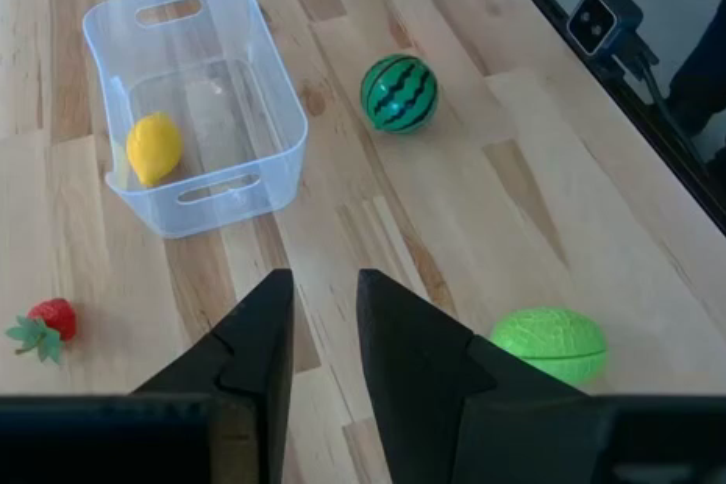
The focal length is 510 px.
The horizontal direction the striped watermelon must move in the image to reach the strawberry at pixel 46,328 is left.
The striped watermelon, compared to the yellow lemon, appears on the right side in the image.
Sliding the strawberry at pixel 46,328 over to the striped watermelon would move it in the image in this vertical direction: up.
the on-screen vertical direction for getting the yellow lemon to the strawberry at pixel 46,328 is down
